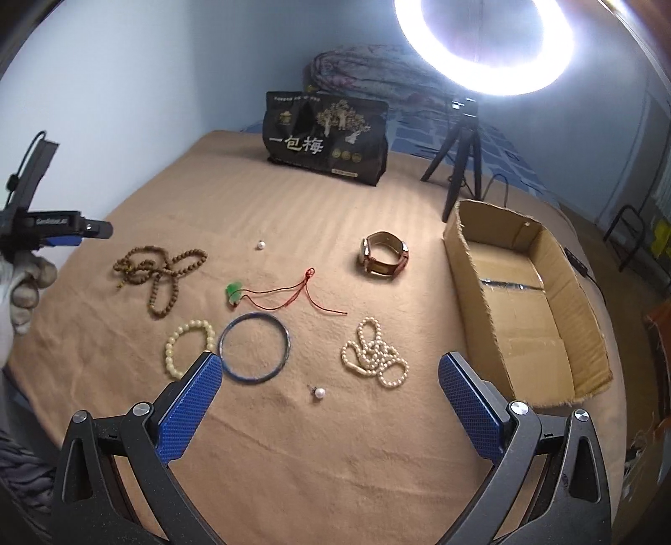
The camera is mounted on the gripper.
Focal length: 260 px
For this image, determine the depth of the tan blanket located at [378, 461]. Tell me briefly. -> The tan blanket located at [378, 461] sits about 164 mm away.
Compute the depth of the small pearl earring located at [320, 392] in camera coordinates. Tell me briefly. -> Roughly 198 mm from the viewpoint.
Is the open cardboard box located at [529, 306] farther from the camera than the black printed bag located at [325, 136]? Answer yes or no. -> no
